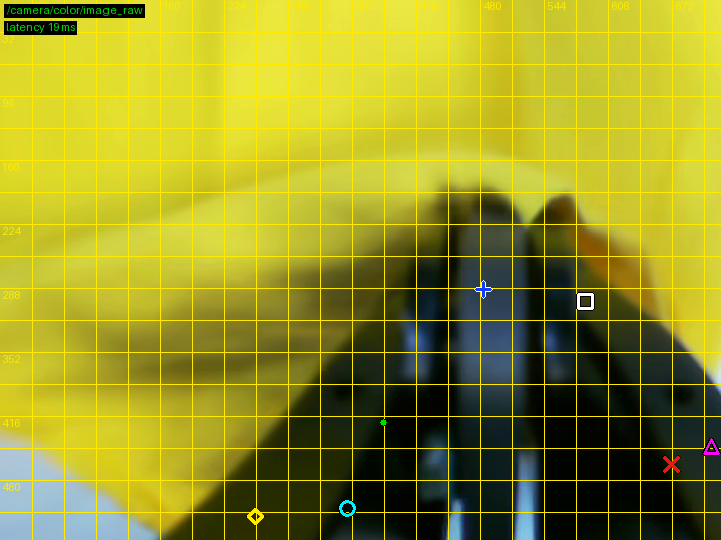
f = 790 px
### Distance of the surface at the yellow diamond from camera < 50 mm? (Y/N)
N

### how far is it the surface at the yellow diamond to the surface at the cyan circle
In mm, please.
8 mm

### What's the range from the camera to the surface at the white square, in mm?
98 mm

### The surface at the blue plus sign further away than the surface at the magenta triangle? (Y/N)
Y

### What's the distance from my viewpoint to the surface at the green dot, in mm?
83 mm

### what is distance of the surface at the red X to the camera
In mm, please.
69 mm

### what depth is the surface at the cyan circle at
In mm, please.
71 mm

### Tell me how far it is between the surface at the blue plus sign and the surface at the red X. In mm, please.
33 mm

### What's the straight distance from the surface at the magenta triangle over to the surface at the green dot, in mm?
33 mm

